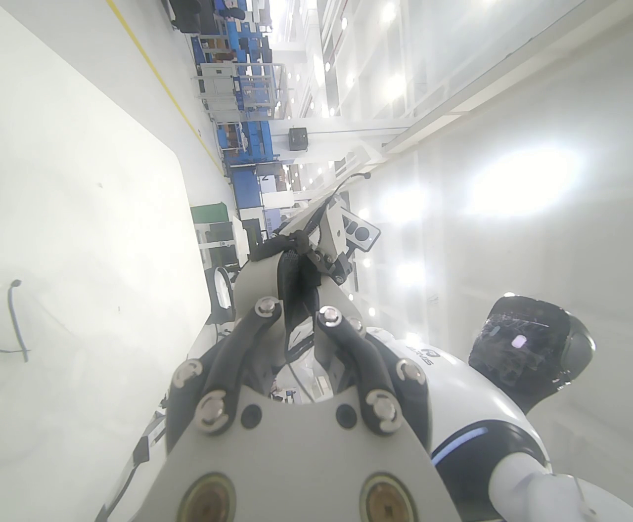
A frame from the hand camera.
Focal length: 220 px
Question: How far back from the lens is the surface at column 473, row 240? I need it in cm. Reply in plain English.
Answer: In this image, the depth of the surface at column 473, row 240 is roughly 390 cm.

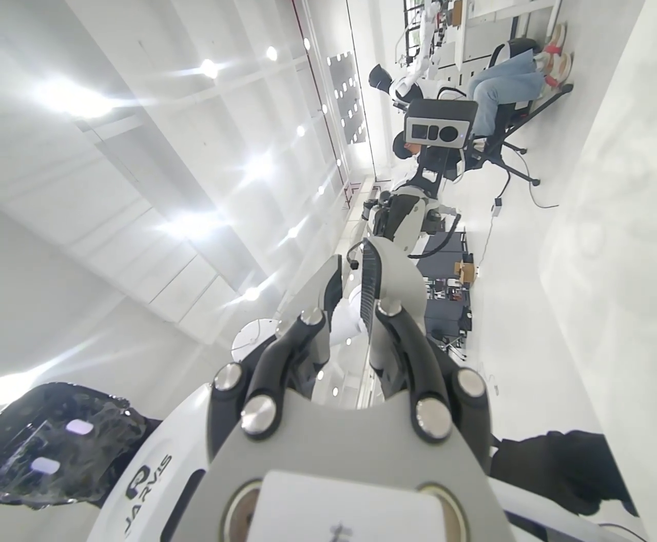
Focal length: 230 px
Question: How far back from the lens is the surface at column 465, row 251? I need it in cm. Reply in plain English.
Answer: In this image, the depth of the surface at column 465, row 251 is roughly 436 cm.

